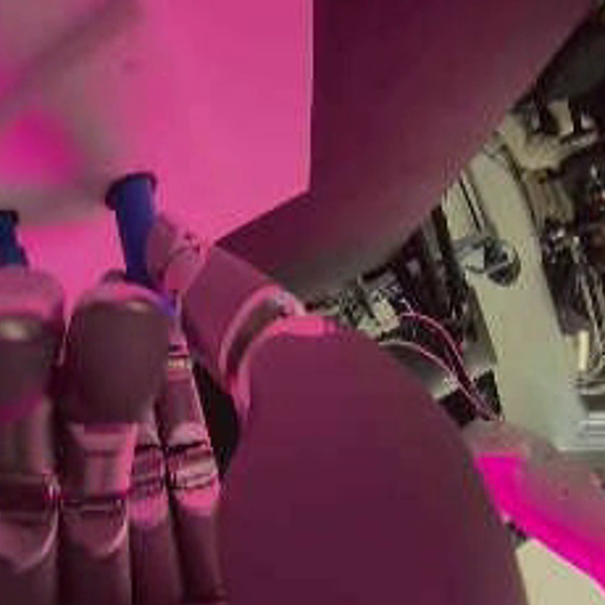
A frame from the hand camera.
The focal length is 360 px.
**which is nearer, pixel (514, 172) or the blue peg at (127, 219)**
The blue peg at (127, 219).

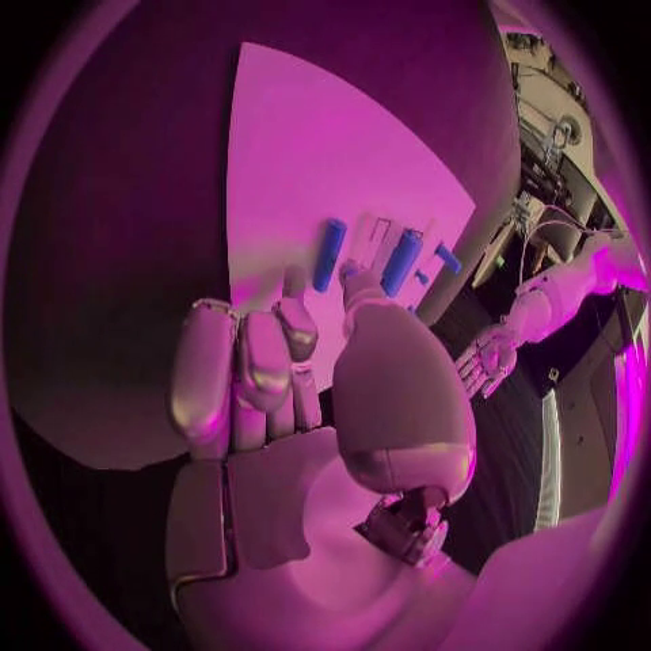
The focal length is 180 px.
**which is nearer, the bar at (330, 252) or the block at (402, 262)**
The bar.

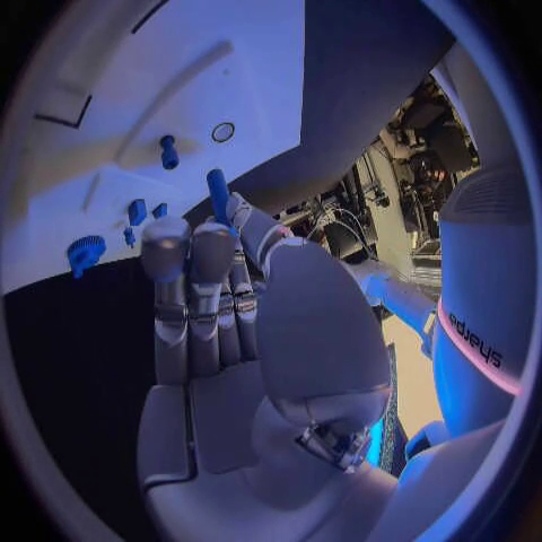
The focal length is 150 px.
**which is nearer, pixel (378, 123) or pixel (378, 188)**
Pixel (378, 123).

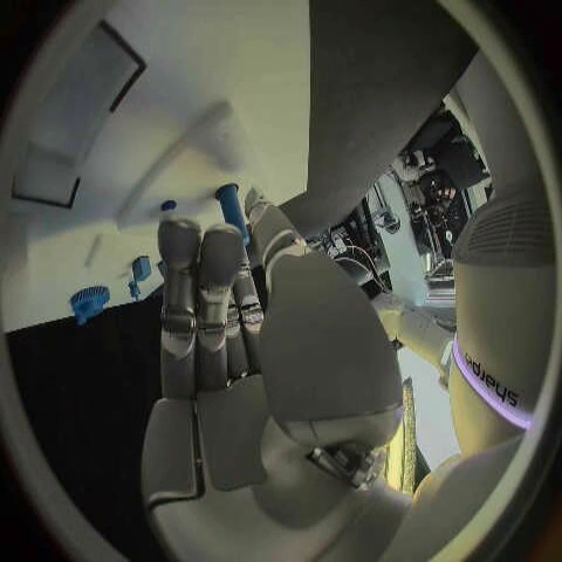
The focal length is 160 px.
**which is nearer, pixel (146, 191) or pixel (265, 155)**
Pixel (146, 191).

